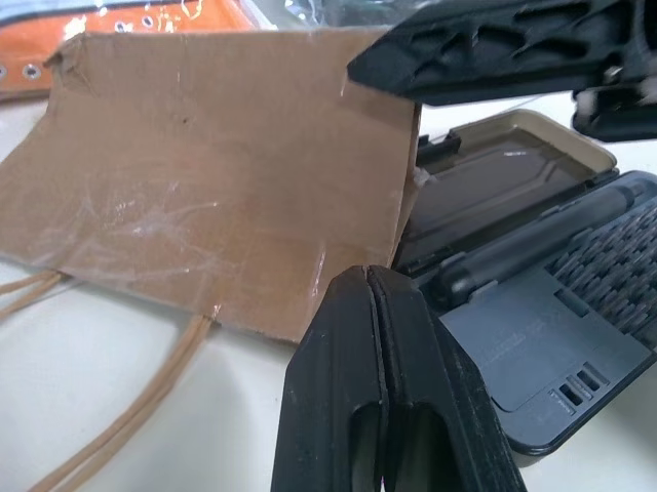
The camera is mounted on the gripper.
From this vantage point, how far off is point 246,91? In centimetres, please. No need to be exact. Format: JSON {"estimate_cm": 17}
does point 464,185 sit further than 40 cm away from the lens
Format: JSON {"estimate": false}
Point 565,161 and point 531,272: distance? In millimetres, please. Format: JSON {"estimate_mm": 131}
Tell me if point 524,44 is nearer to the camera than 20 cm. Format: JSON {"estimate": true}
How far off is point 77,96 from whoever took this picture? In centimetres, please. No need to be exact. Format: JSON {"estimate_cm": 21}
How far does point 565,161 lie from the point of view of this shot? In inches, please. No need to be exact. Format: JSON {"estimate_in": 11}
